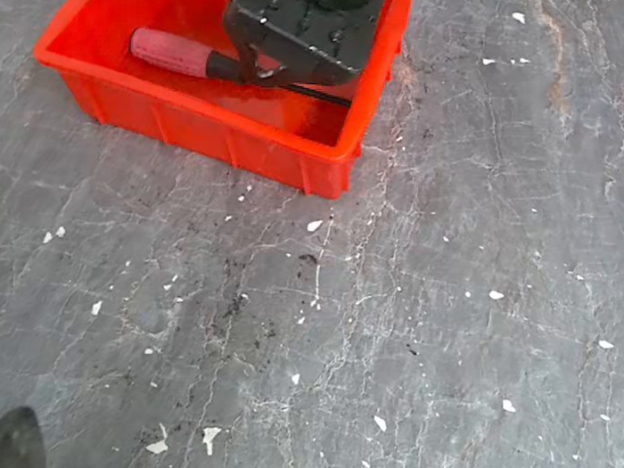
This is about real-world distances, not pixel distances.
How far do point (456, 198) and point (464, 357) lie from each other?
8.5cm

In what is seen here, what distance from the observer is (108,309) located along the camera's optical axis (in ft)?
1.11

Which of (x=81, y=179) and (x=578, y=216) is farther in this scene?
(x=81, y=179)

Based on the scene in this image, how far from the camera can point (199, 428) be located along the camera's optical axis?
0.31 metres

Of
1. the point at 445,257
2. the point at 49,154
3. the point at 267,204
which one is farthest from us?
the point at 49,154

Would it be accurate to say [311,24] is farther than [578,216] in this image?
No

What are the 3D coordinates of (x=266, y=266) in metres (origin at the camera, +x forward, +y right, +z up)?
(0.341, -0.024, -0.014)

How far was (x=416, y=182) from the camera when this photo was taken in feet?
1.17

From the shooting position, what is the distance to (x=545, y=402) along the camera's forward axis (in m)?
0.30

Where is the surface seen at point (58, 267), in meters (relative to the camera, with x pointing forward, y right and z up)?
(0.351, -0.141, -0.014)

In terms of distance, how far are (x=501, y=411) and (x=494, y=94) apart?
0.18 metres

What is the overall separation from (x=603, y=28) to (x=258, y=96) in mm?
245

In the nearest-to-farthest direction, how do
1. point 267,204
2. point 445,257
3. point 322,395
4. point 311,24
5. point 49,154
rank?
1. point 311,24
2. point 322,395
3. point 445,257
4. point 267,204
5. point 49,154

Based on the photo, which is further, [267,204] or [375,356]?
[267,204]

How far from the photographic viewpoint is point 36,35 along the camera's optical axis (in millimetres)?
428

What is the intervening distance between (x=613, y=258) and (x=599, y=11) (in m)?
0.18

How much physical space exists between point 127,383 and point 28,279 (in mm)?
84

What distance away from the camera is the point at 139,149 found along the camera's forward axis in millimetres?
379

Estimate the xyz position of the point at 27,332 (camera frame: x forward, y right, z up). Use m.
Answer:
(0.338, -0.148, -0.044)

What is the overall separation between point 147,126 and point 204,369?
0.14m

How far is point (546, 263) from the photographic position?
328 mm

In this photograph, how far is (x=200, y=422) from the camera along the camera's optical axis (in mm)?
312

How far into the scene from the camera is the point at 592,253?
12.92 inches
